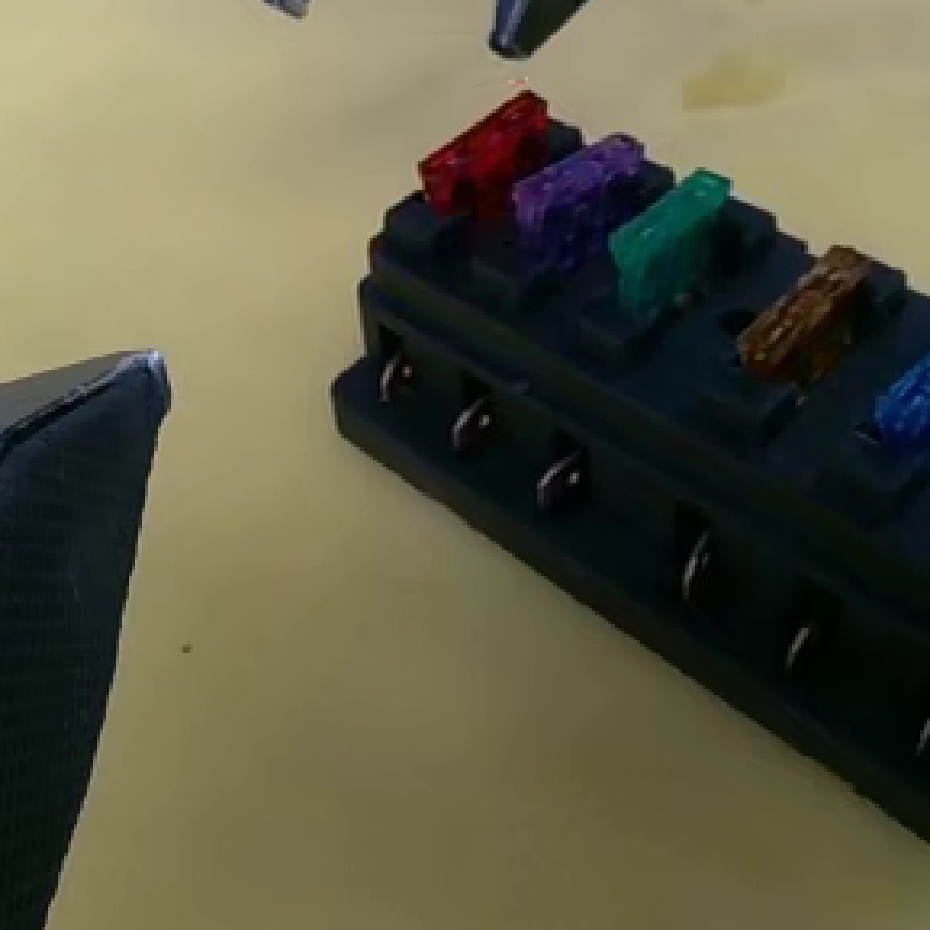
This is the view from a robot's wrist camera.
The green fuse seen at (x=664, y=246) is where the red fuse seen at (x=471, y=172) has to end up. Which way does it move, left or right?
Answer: Right
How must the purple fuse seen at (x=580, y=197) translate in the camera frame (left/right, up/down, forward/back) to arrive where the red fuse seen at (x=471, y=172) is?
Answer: Left by 1.4 cm, up by 0.4 cm, forward by 0.5 cm
